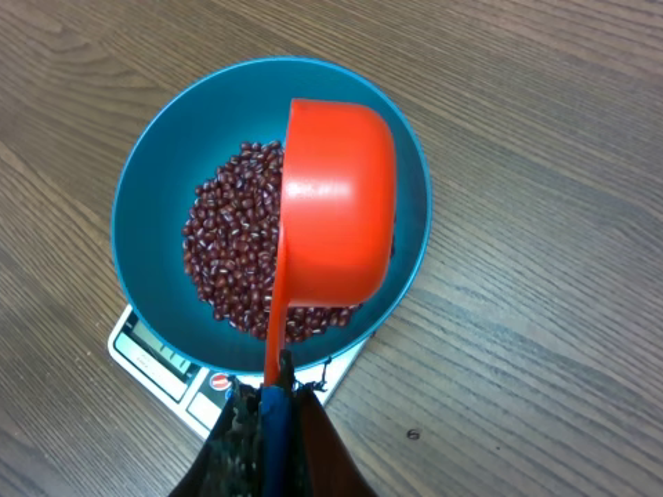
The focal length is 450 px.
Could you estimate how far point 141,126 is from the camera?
36.5 cm

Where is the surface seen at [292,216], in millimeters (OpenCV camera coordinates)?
(-8, -7, 92)

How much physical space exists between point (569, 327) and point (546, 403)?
48 millimetres

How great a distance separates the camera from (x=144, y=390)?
315mm

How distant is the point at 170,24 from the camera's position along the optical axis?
0.384 meters

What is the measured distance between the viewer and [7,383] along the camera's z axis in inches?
13.02

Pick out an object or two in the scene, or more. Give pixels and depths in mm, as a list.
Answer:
- beans (225, 249): 274 mm
- scoop (332, 207): 93 mm
- bowl (144, 193): 253 mm

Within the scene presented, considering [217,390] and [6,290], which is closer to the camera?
[217,390]

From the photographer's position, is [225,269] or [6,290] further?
[6,290]

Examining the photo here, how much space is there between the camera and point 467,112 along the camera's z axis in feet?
1.080

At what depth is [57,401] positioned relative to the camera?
1.056 ft

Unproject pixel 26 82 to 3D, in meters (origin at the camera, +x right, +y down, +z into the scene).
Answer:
(-0.287, -0.157, 0.393)

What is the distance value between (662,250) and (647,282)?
22 mm

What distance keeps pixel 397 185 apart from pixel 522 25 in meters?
0.186

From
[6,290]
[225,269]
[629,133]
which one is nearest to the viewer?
[225,269]

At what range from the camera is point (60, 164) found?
36.8 cm

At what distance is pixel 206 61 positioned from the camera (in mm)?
370
